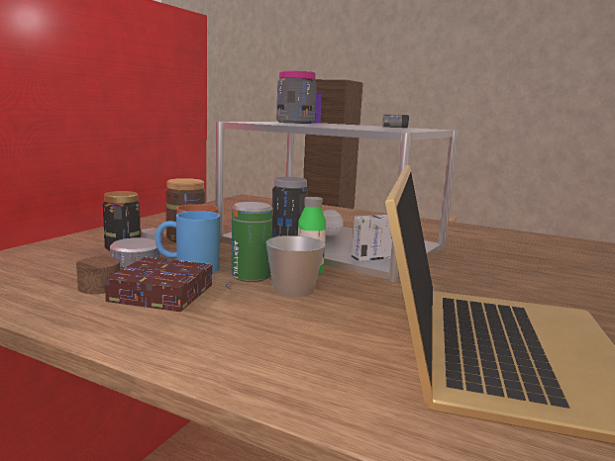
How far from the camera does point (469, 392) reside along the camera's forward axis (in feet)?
1.688

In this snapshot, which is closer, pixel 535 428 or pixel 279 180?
pixel 535 428

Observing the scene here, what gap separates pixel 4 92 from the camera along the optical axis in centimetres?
103.7

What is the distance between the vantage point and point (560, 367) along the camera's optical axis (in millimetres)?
577

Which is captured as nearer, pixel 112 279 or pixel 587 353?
pixel 587 353

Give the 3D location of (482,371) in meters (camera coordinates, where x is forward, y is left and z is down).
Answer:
(0.557, -0.186, 0.150)

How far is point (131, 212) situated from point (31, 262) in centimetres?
19.1

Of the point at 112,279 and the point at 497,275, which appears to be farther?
the point at 497,275

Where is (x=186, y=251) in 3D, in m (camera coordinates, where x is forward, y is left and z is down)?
(0.843, 0.201, 0.035)

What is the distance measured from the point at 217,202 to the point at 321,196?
147.8cm

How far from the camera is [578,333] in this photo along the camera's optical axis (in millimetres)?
670

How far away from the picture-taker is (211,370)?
54.7cm

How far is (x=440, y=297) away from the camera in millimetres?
774

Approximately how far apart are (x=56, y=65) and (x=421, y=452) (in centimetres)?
112.0

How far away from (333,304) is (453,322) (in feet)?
0.556

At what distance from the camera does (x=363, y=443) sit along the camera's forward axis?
44.4cm

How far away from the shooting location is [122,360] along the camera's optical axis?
556 millimetres
